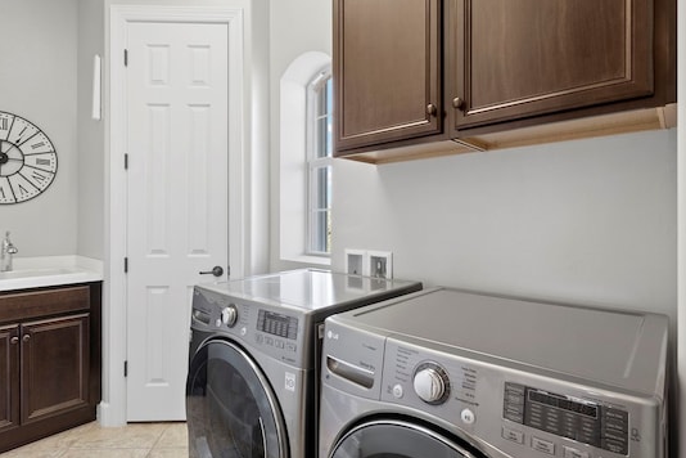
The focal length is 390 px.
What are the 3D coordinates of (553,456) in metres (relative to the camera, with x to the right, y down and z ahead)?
(0.34, 0.37, 0.65)

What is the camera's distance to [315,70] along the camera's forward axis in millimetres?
2545

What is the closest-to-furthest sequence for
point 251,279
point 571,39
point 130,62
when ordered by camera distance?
1. point 571,39
2. point 251,279
3. point 130,62

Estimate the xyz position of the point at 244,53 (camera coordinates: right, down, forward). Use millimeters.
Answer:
(-619, -1098, 2432)

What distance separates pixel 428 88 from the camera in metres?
1.24

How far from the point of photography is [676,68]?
33.7 inches

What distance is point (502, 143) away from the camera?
1.39 m

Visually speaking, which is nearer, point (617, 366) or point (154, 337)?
point (617, 366)

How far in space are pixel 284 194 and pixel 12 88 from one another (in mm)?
2033

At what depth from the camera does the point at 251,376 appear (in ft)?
3.90

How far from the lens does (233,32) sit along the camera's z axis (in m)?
2.41

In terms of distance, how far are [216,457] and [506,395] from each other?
3.72 feet

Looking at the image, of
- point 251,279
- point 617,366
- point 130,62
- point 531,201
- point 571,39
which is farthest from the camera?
point 130,62

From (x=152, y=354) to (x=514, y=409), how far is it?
91.3 inches

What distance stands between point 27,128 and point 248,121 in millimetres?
1631

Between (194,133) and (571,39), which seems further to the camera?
(194,133)

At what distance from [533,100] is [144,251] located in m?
2.25

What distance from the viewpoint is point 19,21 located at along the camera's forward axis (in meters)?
2.63

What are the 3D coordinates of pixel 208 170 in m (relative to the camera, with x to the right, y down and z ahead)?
(-0.85, -0.37, 2.44)

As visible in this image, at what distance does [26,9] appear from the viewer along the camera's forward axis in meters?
2.65

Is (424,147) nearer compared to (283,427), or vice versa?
(283,427)

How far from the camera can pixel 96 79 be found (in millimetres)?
2400

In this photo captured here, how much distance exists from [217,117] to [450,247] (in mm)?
1675
